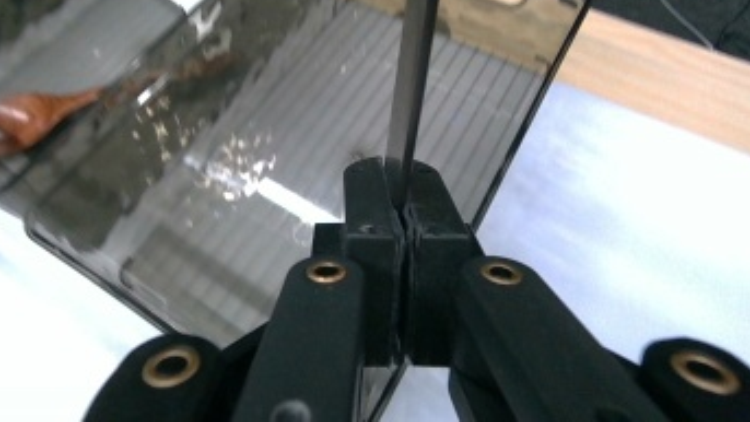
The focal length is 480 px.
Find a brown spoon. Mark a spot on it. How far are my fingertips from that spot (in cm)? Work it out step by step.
Where the fingertips would meet: pixel (376, 187), depth ≈ 11.2 cm
Brown spoon: pixel (9, 121), depth ≈ 28.1 cm
Forward = object depth - fingertip depth = 28.1 - 11.2 = 16.9 cm
Right of the fingertips ≈ -20.4 cm
Down from the fingertips ≈ -2.9 cm
Straight-line distance = √(forward² + right² + down²) = √(16.9² + (-20.4)² + (-2.9)²) = 26.6 cm
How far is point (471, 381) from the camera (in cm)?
7.0
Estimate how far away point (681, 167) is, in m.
0.261
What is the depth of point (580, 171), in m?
0.264
